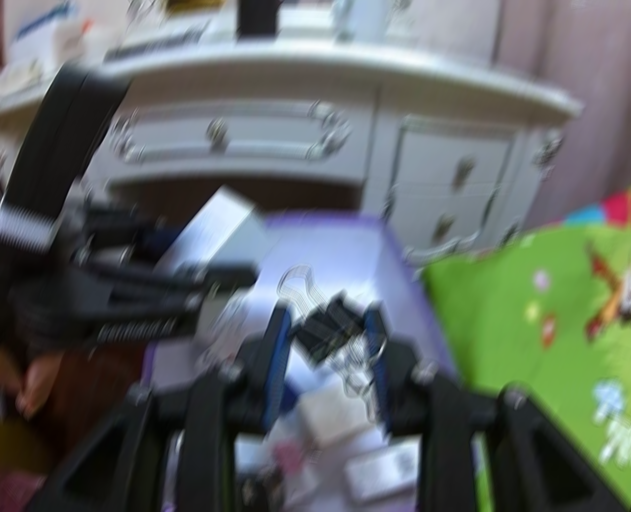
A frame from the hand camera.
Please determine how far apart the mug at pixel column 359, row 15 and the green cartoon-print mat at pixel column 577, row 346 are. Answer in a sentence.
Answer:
The direct distance between the mug at pixel column 359, row 15 and the green cartoon-print mat at pixel column 577, row 346 works out to 20 in.
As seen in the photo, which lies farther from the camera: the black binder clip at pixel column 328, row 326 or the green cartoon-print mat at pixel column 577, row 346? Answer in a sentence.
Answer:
Of the black binder clip at pixel column 328, row 326 and the green cartoon-print mat at pixel column 577, row 346, the one farther from the camera is the green cartoon-print mat.
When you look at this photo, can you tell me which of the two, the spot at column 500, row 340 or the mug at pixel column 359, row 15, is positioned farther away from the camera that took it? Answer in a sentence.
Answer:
In terms of distance to the camera, between the spot at column 500, row 340 and the mug at pixel column 359, row 15 the larger belongs to the mug at pixel column 359, row 15.
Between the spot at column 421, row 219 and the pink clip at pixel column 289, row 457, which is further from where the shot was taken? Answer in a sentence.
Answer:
Of the pink clip at pixel column 289, row 457 and the spot at column 421, row 219, the one sitting further away is the spot at column 421, row 219.
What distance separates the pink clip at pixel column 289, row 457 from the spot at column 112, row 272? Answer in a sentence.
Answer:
The 3D distance between the pink clip at pixel column 289, row 457 and the spot at column 112, row 272 comes to 9 in.
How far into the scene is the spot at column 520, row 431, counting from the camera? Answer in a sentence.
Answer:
From the lens, the spot at column 520, row 431 is about 2 in away.
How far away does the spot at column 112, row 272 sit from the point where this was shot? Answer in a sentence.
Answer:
The distance between the camera and the spot at column 112, row 272 comes out to 5 in.
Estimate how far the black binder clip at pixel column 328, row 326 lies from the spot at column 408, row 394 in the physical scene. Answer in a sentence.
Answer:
The real-world distance between the spot at column 408, row 394 and the black binder clip at pixel column 328, row 326 is approximately 2 in.
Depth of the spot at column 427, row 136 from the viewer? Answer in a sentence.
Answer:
From where the picture was taken, the spot at column 427, row 136 is about 15 in away.
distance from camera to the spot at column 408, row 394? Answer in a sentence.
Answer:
Along the camera's viewing axis, the spot at column 408, row 394 is 3 in out.
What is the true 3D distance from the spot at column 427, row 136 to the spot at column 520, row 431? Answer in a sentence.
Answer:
The Euclidean distance from the spot at column 427, row 136 to the spot at column 520, row 431 measures 16 in.
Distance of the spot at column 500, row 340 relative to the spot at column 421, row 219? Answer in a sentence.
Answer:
The 3D distance between the spot at column 421, row 219 and the spot at column 500, row 340 comes to 12 in.
